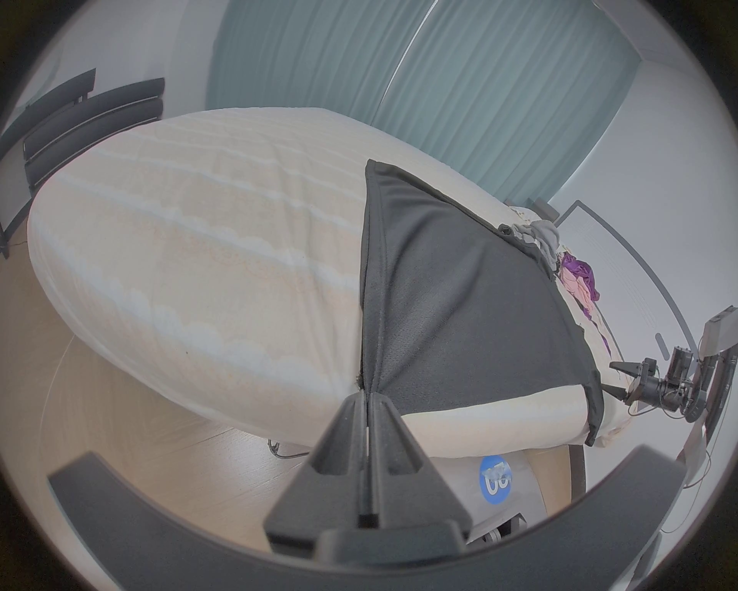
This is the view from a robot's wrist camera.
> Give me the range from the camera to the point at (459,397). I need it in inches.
5.0
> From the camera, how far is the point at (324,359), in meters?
0.114
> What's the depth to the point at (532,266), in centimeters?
41.6
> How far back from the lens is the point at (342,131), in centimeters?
51.7
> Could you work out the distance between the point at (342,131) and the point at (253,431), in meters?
0.737
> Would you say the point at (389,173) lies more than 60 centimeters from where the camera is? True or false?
false
